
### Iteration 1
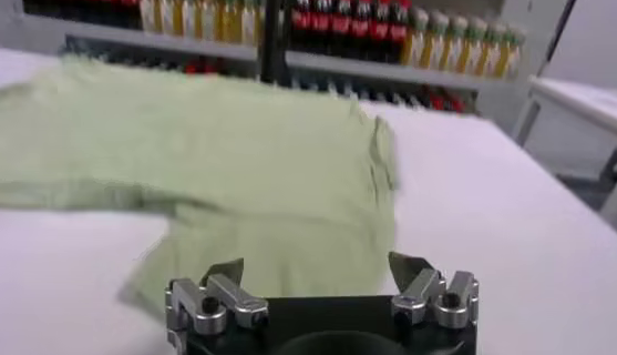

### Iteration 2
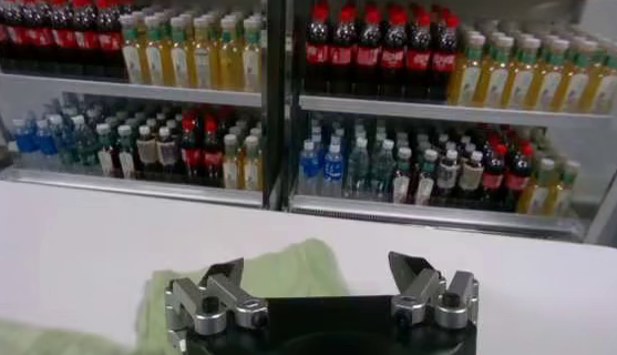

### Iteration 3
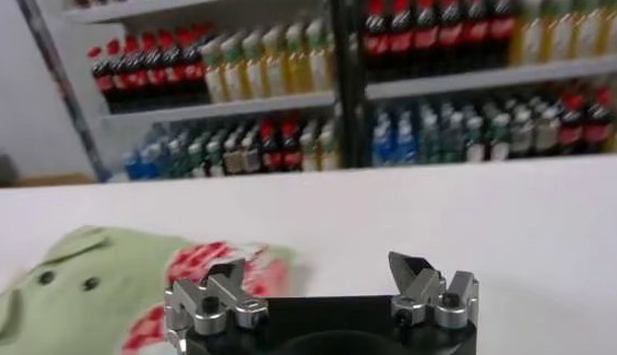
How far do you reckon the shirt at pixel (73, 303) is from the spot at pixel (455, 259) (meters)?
0.36 m
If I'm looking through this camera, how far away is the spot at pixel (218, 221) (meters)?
0.45 m
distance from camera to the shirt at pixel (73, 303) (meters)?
0.35 m
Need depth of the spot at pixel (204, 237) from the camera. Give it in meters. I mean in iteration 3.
0.43 m
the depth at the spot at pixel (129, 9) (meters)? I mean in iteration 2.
1.12 m
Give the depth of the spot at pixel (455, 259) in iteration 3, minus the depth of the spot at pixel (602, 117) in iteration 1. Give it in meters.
-0.61 m
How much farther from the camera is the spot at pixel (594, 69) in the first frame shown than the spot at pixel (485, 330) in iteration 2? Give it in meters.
1.69 m
